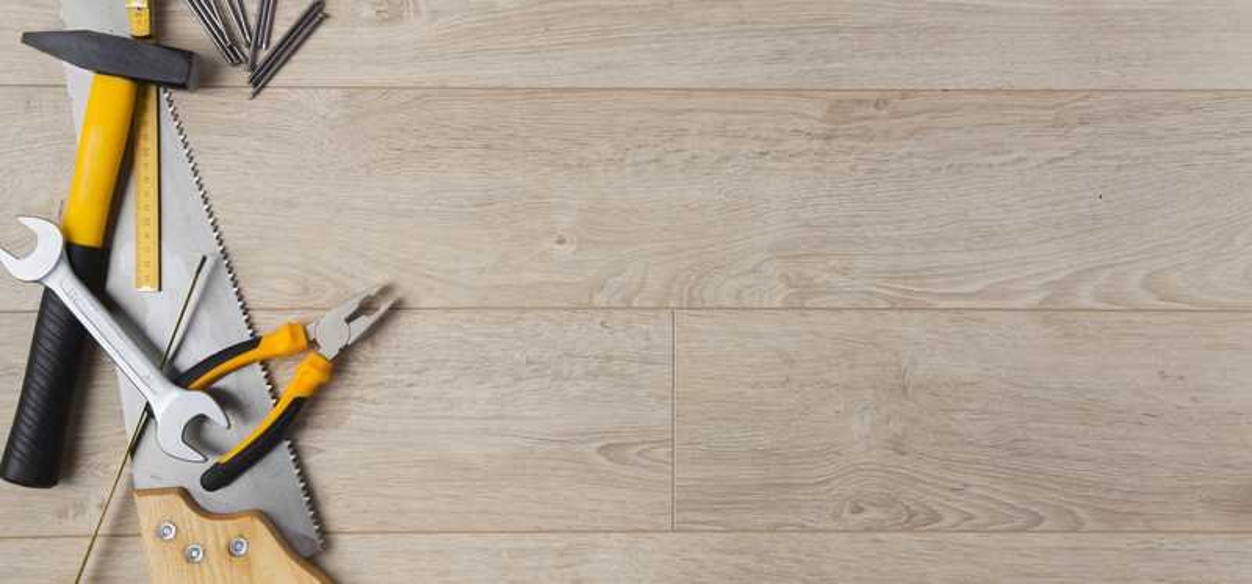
**Question:** How far does the camera sit from the spot at (615, 118)? Use m.
**Answer:** Roughly 0.971 meters.

**Question:** What's the distance to the saw teeth at (243, 307) from the camera position? Use m.
**Answer:** It's 0.959 meters away.

**Question:** The yellow measuring tape at (147, 190) — depth? Use m.
**Answer:** I'd estimate 0.945 meters.

**Question:** Report the point-to-point distance between the hammer head at (119, 57) and the saw teeth at (243, 307). Use m.
**Answer:** 0.182 meters or so.

**Question:** I'd like to know the distance between the yellow hammer handle at (99, 160) and the pliers jaw at (349, 321). Use m.
**Answer:** Straight line: 0.193 meters.

**Question:** At what distance from the camera does the spot at (409, 177) appear? Use m.
**Answer:** Approximately 0.967 meters.

